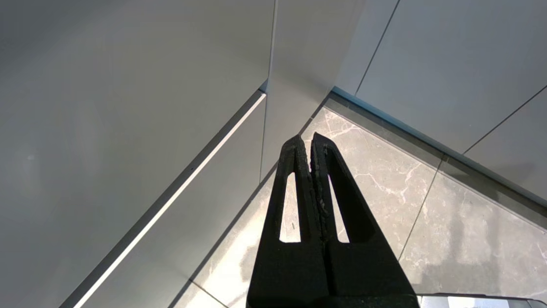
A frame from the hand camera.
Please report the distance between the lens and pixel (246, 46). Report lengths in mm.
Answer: 313 mm or so.
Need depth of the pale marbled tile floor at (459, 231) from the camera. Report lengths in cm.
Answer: I'd say 84.8 cm.
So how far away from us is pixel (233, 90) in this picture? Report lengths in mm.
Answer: I'd estimate 339 mm.
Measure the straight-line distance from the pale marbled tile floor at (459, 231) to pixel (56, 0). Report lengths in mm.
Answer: About 967 mm apart.
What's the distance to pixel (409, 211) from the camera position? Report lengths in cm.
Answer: Roughly 86.9 cm.
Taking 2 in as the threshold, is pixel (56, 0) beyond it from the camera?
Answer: yes
